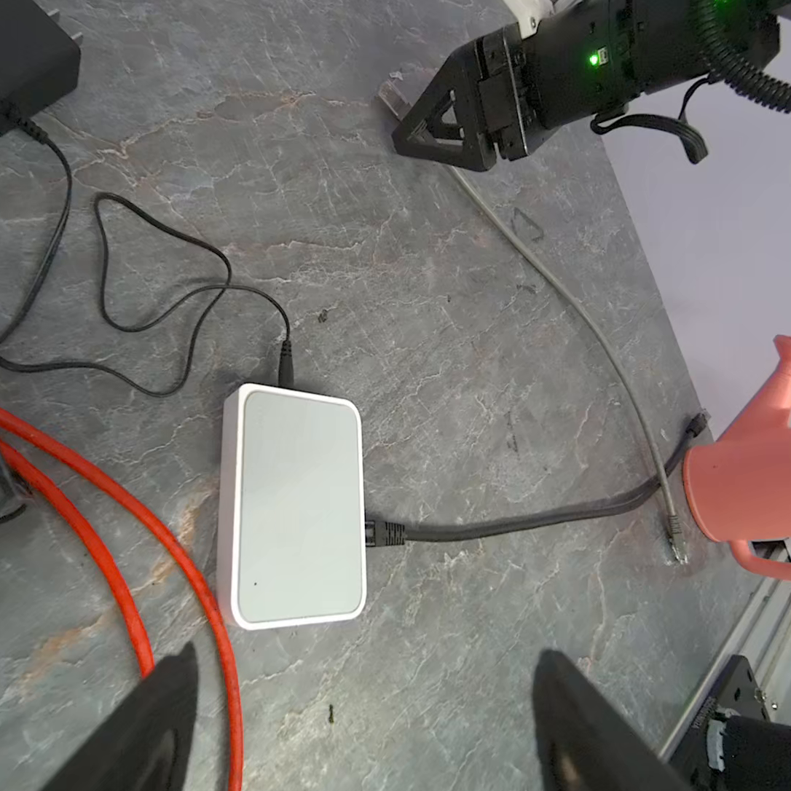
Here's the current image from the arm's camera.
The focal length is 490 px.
* **the black power lead at column 387, row 533 side-to-side offset:** 0.02 m to the right
* **depth to the black power lead at column 387, row 533:** 0.27 m
